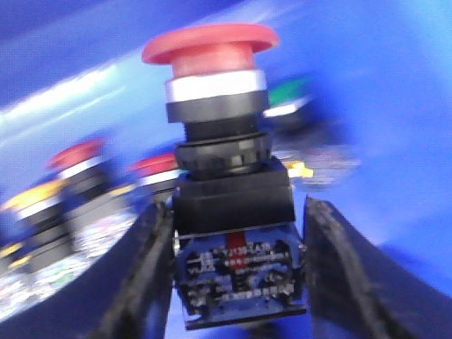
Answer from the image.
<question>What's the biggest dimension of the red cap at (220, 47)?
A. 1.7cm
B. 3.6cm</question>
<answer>B. 3.6cm</answer>
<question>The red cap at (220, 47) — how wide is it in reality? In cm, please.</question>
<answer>1.1cm</answer>
